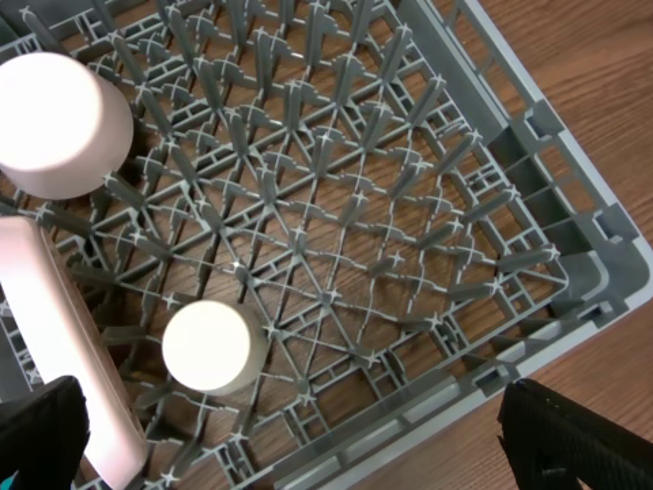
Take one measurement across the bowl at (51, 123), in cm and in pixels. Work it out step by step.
Real size: about 10.3 cm
Edges: (3, 171), (98, 76)
Size in the image = sqrt((98 - 3)^2 + (171 - 76)^2) = 134 px
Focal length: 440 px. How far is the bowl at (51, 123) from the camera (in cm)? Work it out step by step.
Distance from the camera = focal length * real size / size in the image = 440 * 10.3 / 134 = 33.8 cm
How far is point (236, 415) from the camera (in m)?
0.378
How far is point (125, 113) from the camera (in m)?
0.372
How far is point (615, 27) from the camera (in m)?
0.464
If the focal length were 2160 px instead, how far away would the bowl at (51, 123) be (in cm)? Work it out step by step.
Distance from the camera = focal length * real size / size in the image = 2160 * 10.3 / 134 = 166.0 cm
